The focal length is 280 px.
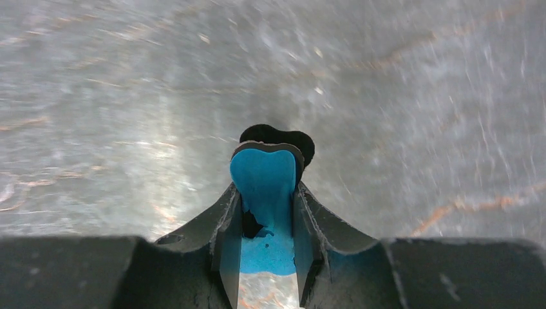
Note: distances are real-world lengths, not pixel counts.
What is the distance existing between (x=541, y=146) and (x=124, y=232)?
297 millimetres

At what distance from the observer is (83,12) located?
0.544 feet

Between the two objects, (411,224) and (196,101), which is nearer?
(196,101)

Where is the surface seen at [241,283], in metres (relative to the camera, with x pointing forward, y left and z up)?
(0.198, 0.022, -0.091)

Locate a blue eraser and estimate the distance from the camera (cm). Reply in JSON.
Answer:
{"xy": [265, 172], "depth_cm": 12.3}

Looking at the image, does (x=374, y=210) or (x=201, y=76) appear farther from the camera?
(x=374, y=210)

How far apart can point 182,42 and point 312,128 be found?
0.322 feet

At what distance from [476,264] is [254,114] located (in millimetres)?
157

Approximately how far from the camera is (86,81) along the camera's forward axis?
17.2 cm

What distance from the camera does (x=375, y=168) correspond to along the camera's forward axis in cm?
19.1

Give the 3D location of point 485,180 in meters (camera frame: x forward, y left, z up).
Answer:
(0.198, -0.153, -0.018)

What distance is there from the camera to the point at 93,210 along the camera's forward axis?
184mm

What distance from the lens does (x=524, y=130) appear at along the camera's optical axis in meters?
0.194

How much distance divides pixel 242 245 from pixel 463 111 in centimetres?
17.3

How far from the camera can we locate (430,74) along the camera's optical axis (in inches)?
7.24

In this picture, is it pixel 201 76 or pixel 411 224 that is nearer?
pixel 201 76

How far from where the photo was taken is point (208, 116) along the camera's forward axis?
7.06 inches

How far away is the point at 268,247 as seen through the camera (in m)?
0.131
